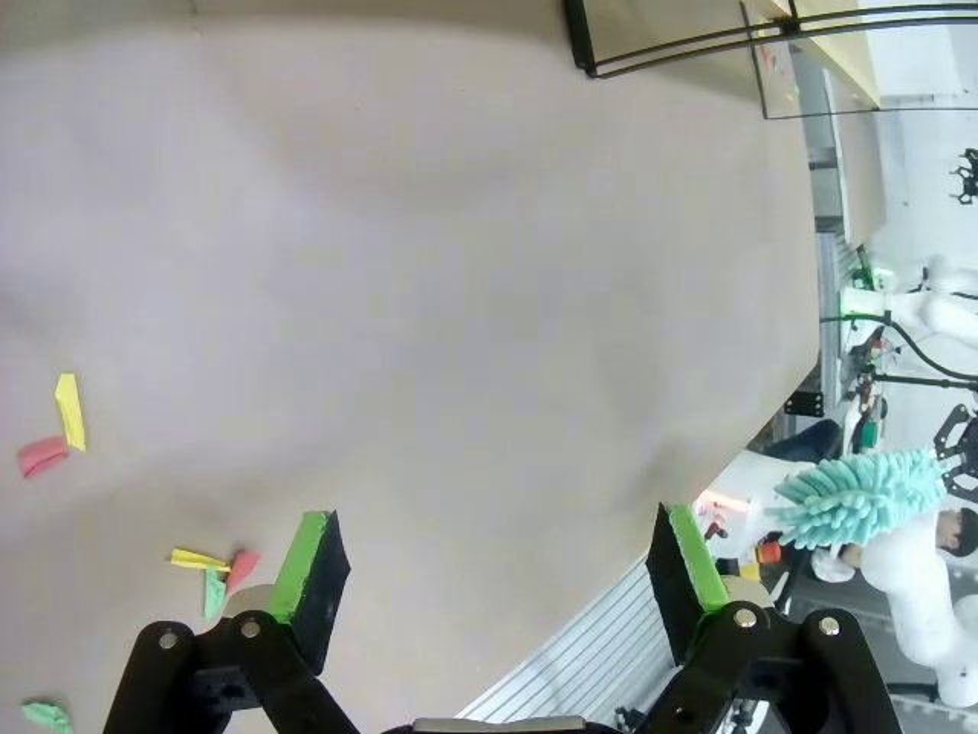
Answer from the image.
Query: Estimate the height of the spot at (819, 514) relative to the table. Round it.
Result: 13 cm.
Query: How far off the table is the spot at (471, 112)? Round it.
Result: 0 cm.
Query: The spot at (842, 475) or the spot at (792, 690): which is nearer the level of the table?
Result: The spot at (842, 475).
